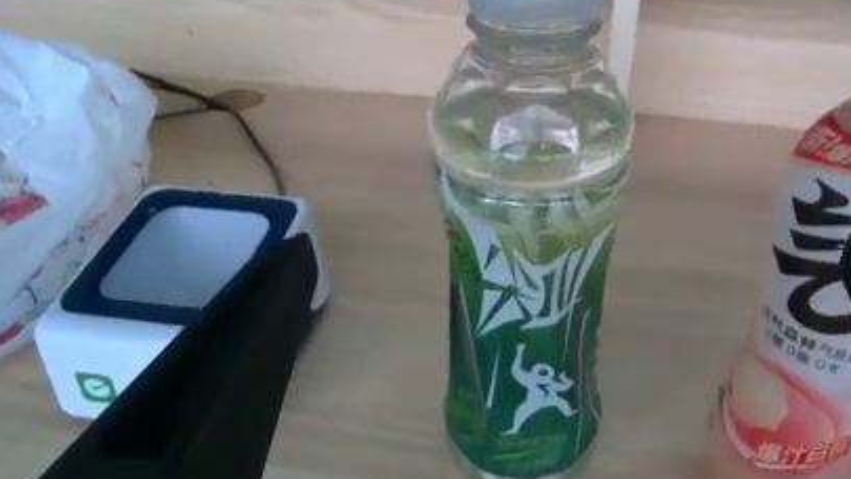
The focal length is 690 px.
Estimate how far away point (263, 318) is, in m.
0.096
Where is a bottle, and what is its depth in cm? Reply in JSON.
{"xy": [528, 116], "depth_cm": 19.5}
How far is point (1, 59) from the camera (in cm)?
49.8
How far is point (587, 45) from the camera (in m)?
0.190
